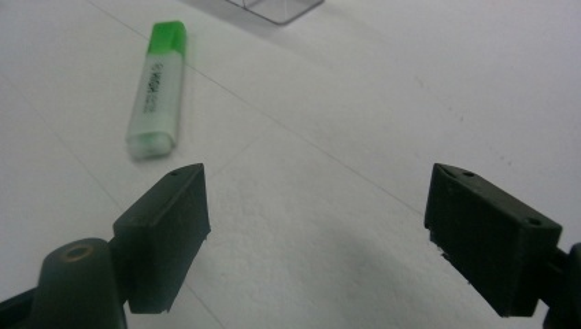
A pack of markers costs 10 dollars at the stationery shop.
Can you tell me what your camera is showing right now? A highlighter with a green cap lies on a white surface beyond two black gripper fingers, with part of a clear, dark-edged object at the top edge.
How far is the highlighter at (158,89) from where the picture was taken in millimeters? Around 176 millimetres
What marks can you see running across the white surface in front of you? Thin, faint straight lines run across the white surface.
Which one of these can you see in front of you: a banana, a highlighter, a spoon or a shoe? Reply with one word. Highlighter
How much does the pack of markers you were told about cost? 10 dollars
